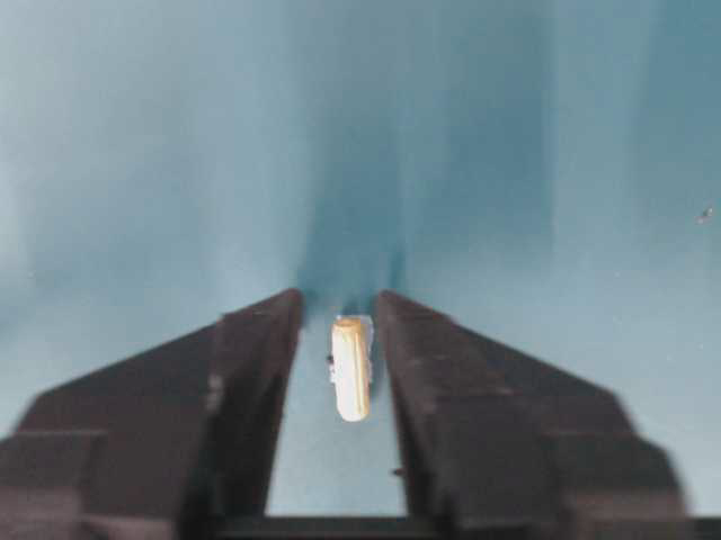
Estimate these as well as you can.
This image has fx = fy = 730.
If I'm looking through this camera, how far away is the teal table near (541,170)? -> ~14.2 centimetres
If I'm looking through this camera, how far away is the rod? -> ~14.2 centimetres
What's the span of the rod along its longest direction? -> ~2.2 centimetres
